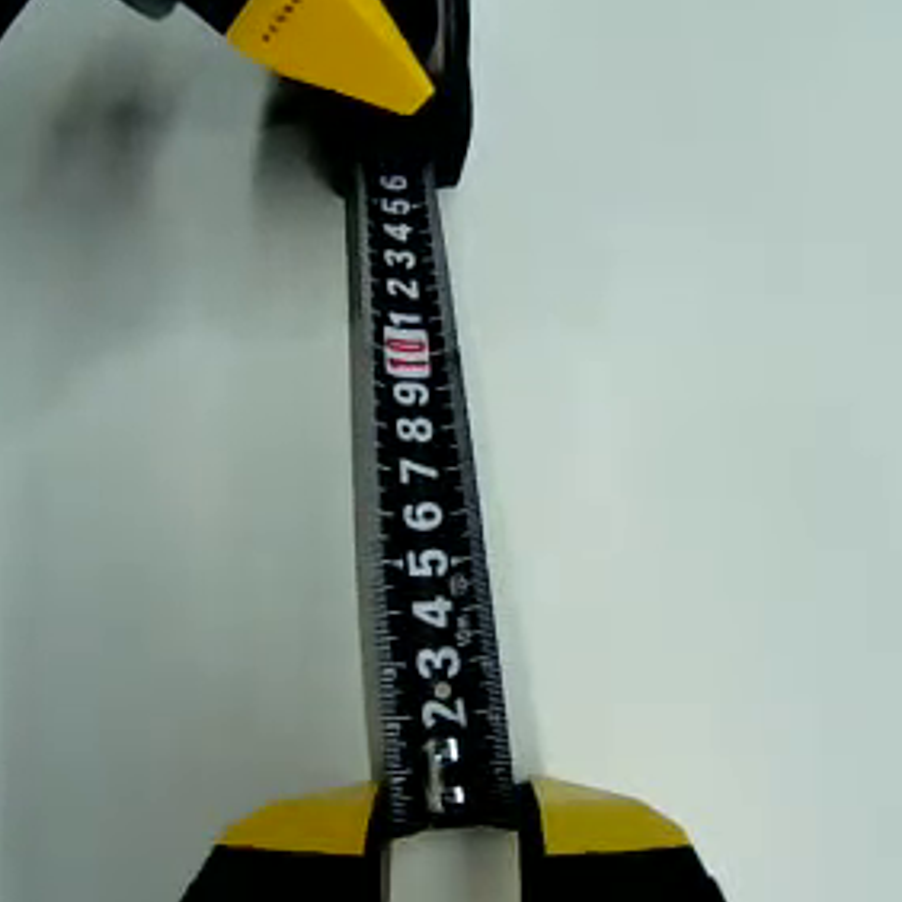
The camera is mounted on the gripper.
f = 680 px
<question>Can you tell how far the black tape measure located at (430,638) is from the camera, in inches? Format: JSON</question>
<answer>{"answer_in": 4.7}</answer>
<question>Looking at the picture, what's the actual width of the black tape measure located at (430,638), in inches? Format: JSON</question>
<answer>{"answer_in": 0.9}</answer>
